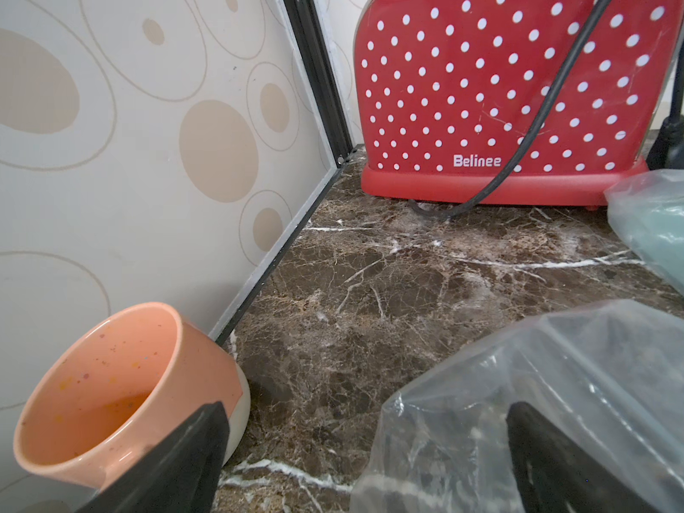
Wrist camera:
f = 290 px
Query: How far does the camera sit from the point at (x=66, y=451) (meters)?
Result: 0.164m
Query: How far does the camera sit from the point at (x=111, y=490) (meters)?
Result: 0.066m
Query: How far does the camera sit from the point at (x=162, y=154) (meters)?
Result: 0.292m
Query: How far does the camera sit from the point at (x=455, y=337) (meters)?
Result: 0.217m
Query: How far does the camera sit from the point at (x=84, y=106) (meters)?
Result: 0.240m
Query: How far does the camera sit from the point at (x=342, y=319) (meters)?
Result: 0.261m
